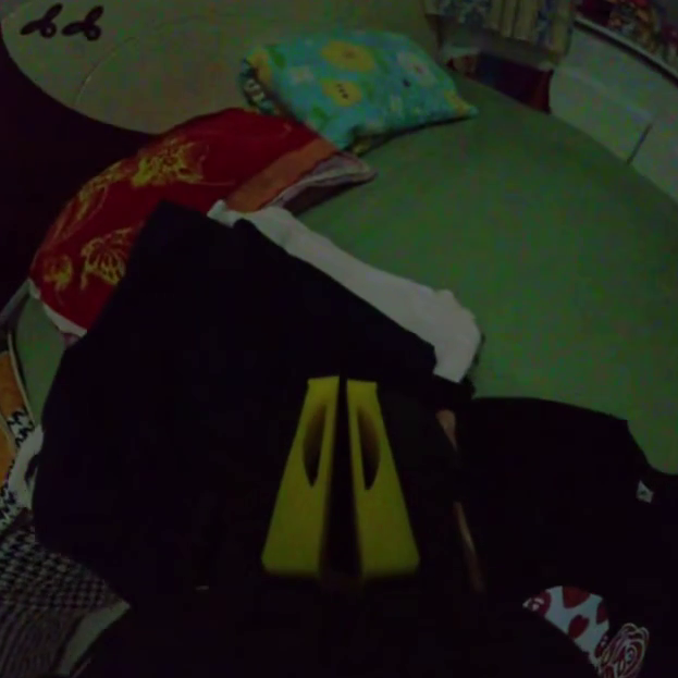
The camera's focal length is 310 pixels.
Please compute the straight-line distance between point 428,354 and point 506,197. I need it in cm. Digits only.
58.5

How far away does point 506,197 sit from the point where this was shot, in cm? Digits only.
63.5

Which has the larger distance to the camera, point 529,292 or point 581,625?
point 529,292

